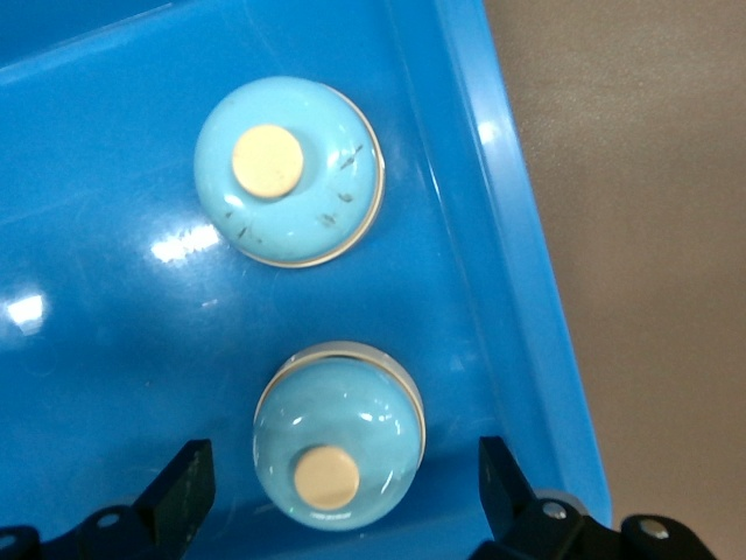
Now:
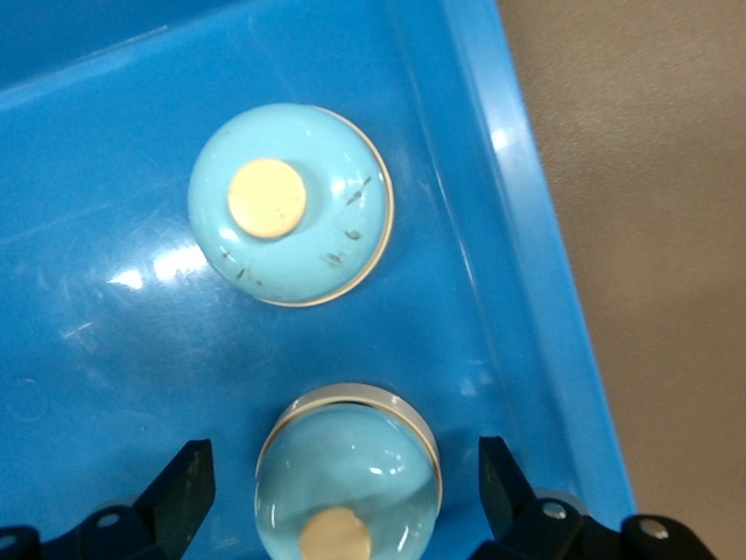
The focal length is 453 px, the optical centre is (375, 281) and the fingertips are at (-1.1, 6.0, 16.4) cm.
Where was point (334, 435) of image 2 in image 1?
[327, 384]
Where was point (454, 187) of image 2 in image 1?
[440, 162]
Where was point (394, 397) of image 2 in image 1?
[385, 354]
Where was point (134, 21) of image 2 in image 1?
out of view
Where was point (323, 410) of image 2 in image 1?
[317, 362]
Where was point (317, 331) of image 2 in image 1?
[313, 294]
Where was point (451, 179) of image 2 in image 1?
[438, 158]
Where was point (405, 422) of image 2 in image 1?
[393, 377]
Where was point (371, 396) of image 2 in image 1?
[362, 351]
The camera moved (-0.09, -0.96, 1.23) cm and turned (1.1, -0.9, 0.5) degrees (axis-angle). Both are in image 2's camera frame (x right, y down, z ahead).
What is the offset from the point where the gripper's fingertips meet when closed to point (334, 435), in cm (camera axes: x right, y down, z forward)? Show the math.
Match in image 1: (327, 384)
Lens distortion: small
Corrected for the turn = (327, 384) rotated by (-1.1, 0.9, -0.5) degrees = (335, 393)
Shift in y = 393 − 435 = -42 px
Pixels from centre = 393 − 281 = 112 px
Depth = (focal length × move down − pixels from centre × move ahead) / shift = (453 × (-0.96) − 112 × 1.23) / (-42) = (-434.88 − 137.76) / (-42) = -572.64 / (-42) = 13.6 cm
Right of the camera = (x − centre x) × depth / focal length = (334 − 375) × 13.6 / 453 = -1.2 cm
Down from the camera = (y − centre y) × depth / focal length = (435 − 281) × 13.6 / 453 = 4.6 cm
Offset = (right, down, depth) − fingertips = (-1.2, 4.6, 13.6) − (-1.1, 6.0, 16.4) = (-0.1, -1.4, -2.8) cm
Would closing now pinch that exact spot? maybe
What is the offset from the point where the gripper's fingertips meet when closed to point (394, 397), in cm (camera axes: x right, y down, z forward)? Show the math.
Match in image 1: (385, 354)
Lens distortion: small
Corrected for the turn = (385, 354) rotated by (-1.1, 0.9, -0.5) degrees = (393, 363)
Shift in y = 363 − 397 = -34 px
Pixels from centre = 363 − 281 = 82 px
Depth = (focal length × move down − pixels from centre × move ahead) / shift = (453 × (-0.96) − 82 × 1.23) / (-34) = (-434.88 − 100.86) / (-34) = -535.74 / (-34) = 15.8 cm
Right of the camera = (x − centre x) × depth / focal length = (394 − 375) × 15.8 / 453 = 0.7 cm
Down from the camera = (y − centre y) × depth / focal length = (397 − 281) × 15.8 / 453 = 4.0 cm
Offset = (right, down, depth) − fingertips = (0.7, 4.0, 15.8) − (-1.1, 6.0, 16.4) = (1.8, -2.0, -0.6) cm
Would closing now pinch that exact spot? no
